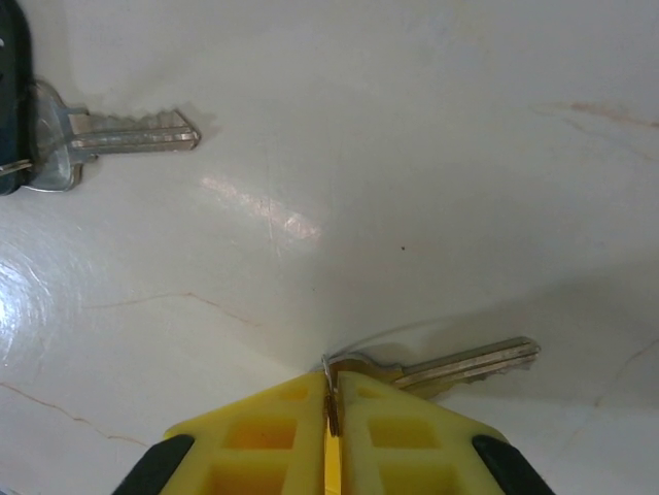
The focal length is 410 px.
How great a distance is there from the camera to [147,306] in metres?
0.11

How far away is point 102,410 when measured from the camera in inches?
5.19

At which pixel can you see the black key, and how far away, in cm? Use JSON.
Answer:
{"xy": [114, 135], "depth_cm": 8.9}

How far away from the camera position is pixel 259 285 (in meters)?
0.10

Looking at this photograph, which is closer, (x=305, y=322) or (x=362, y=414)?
(x=362, y=414)

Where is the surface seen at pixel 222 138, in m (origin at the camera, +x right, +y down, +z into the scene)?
(-0.021, -0.022, 0.083)

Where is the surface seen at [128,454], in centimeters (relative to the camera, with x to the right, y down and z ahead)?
(-6.8, 7.1, 13.7)

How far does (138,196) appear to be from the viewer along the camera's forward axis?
3.72 inches

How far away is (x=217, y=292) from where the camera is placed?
0.324 ft

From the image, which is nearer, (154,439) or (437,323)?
(437,323)

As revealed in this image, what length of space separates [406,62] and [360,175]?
0.02 meters

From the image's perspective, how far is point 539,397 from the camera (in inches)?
3.38

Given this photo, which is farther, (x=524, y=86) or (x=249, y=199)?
(x=249, y=199)

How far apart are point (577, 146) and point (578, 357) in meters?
0.04

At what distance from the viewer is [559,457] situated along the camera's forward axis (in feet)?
0.30

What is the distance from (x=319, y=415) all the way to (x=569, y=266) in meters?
0.05

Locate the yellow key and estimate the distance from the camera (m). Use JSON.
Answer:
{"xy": [469, 361], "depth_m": 0.086}

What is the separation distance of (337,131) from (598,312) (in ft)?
0.20

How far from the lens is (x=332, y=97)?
7.4cm
